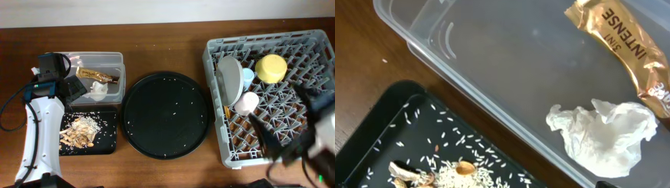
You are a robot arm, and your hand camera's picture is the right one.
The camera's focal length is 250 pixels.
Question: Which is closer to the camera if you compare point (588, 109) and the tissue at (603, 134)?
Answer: tissue at (603, 134)

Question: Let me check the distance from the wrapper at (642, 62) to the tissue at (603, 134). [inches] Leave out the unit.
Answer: 3.2

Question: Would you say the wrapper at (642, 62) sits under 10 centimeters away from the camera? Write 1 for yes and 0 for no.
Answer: 0

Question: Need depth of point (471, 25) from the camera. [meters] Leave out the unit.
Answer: 0.277

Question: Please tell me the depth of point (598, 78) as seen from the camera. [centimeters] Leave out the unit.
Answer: 27.1

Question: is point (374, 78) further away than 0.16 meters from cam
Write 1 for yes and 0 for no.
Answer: 1

